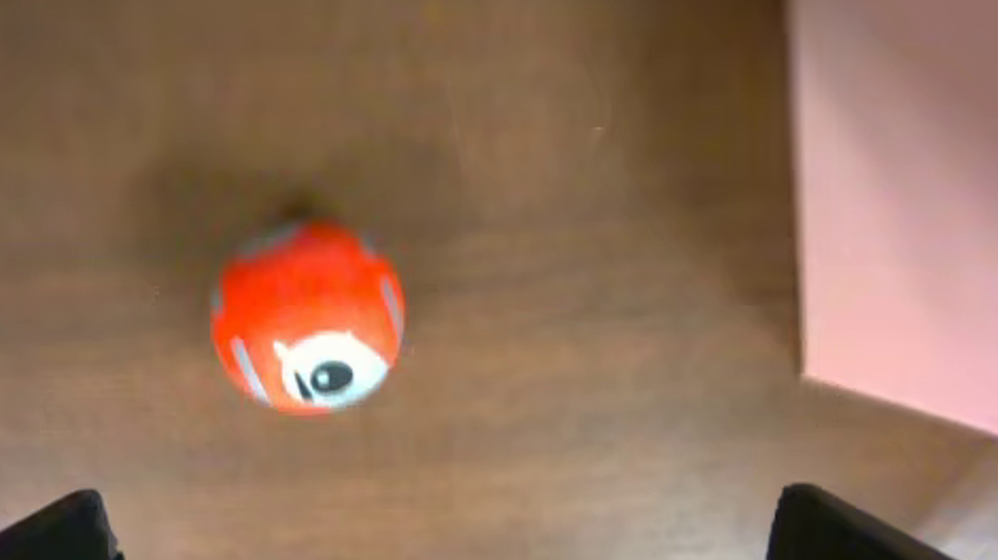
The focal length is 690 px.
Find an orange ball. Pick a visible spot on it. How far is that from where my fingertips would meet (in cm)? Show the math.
Where the fingertips would meet: at (444, 525), depth ≈ 9.5 cm
Orange ball: at (308, 302), depth ≈ 19.3 cm
Ahead = object depth - fingertip depth = 19.3 - 9.5 = 9.8 cm
Right of the fingertips ≈ -3.9 cm
Down from the fingertips ≈ -2.8 cm
Distance = √(ahead² + right² + down²) = √(9.8² + (-3.9)² + (-2.8)²) = 10.9 cm
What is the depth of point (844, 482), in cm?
28.0
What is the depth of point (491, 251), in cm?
25.7
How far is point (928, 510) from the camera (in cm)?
28.5
